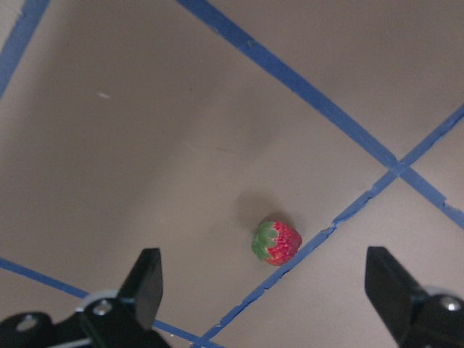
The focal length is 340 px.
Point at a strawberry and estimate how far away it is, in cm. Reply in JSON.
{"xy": [276, 243], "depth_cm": 23.2}
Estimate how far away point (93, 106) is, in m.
0.201
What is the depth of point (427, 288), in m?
0.309
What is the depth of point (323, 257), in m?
0.278
